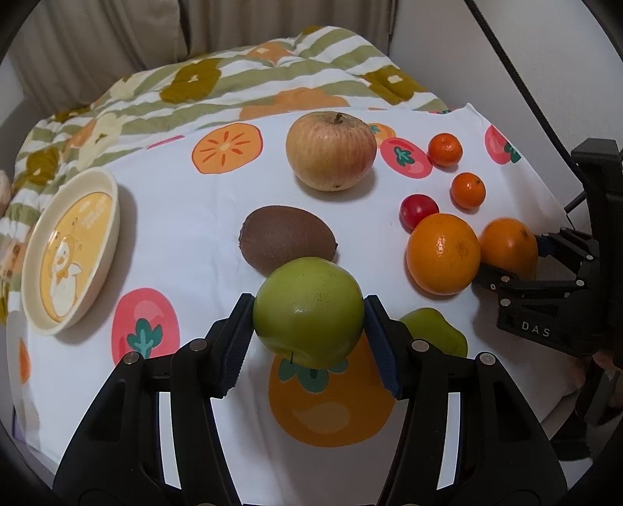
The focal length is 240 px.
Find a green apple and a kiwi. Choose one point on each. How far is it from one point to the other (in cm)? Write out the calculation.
Green apple: pixel (307, 307), depth ≈ 9.3 cm
Kiwi: pixel (287, 238), depth ≈ 14.8 cm
Gap across the image ≈ 3.0 cm
Depth gap = 14.8 - 9.3 = 5.5 cm
Total distance = sqrt(gap across the image^2 + depth gap^2) = sqrt(3.0^2 + 5.5^2) = 6.3 cm
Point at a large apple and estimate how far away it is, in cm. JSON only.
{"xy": [331, 151], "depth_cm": 15.7}
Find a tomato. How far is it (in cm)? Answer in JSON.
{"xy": [419, 210], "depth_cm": 17.3}
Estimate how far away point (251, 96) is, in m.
0.584
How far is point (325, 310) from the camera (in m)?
0.094
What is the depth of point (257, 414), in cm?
12.3
